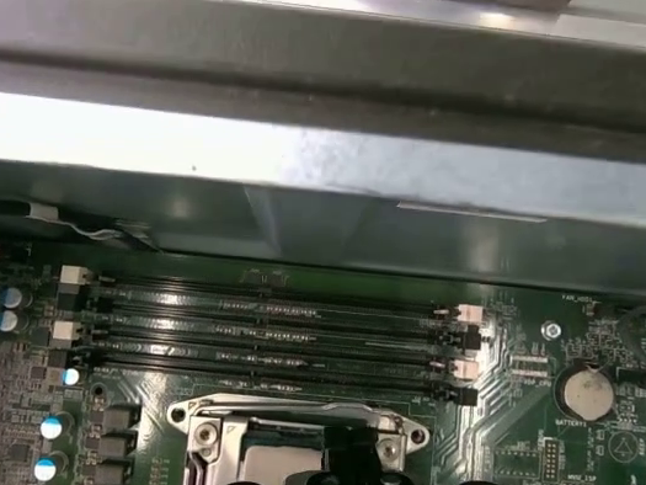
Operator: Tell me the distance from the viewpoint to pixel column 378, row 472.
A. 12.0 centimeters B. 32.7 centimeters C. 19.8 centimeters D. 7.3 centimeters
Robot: A. 12.0 centimeters
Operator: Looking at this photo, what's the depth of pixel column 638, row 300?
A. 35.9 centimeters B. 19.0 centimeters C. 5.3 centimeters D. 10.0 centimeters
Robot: B. 19.0 centimeters
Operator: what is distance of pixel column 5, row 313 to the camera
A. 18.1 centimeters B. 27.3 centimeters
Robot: A. 18.1 centimeters
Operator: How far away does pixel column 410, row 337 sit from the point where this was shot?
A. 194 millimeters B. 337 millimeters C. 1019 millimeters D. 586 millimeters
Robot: A. 194 millimeters
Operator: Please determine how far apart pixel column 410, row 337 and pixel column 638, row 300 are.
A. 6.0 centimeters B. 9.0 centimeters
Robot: B. 9.0 centimeters
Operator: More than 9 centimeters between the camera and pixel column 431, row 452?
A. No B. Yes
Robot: B. Yes
